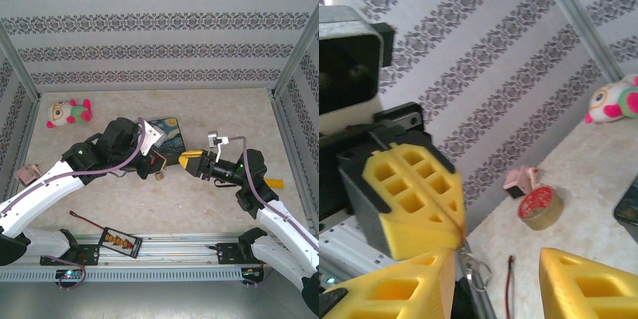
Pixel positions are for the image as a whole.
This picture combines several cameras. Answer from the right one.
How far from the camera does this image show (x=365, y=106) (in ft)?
0.541

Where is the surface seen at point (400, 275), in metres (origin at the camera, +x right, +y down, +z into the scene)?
(-0.021, 0.032, 0.072)

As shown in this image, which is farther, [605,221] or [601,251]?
[605,221]

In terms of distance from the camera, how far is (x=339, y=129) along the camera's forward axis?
0.539ft

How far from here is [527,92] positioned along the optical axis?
799mm

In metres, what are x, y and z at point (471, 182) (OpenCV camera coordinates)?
(-0.020, 0.071, 0.811)

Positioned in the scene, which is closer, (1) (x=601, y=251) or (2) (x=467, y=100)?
(1) (x=601, y=251)

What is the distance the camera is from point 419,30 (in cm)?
70.4

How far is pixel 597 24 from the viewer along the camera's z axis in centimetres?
75.9

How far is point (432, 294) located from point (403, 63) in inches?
28.79

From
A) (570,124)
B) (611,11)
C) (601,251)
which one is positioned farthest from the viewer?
(570,124)

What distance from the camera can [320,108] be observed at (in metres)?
0.134

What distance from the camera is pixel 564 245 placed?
0.472 m

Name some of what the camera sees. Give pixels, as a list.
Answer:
- small metal key ring (475,269)

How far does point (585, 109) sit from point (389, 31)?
82.6cm

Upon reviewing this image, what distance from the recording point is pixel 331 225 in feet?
0.582

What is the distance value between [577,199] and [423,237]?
0.473m

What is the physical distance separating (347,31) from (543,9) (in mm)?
796
